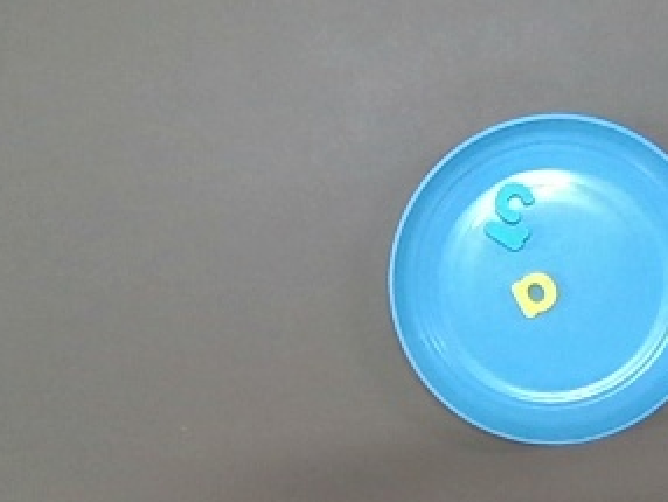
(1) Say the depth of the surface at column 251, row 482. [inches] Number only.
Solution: 23.0
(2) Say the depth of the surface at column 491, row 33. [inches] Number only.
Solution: 21.9
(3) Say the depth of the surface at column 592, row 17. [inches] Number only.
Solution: 21.5
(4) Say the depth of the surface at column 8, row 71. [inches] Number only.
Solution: 23.6
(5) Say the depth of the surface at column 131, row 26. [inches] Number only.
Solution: 23.1
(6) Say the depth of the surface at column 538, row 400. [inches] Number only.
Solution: 21.5
